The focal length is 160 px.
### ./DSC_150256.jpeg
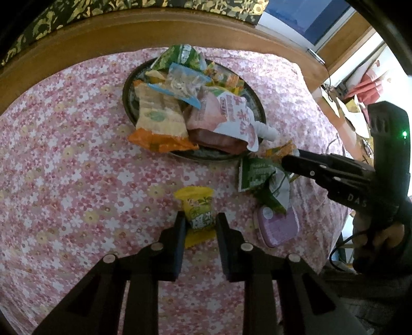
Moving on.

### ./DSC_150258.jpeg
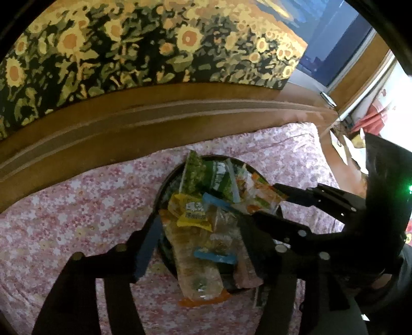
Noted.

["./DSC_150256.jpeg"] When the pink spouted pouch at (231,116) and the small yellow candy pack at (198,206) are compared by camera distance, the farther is the pink spouted pouch.
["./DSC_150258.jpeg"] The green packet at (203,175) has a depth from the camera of 16.4 centimetres.
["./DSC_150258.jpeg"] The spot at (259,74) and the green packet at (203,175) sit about 17.7 centimetres from each other.
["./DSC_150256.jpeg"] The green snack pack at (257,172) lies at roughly 13.5 centimetres from the camera.
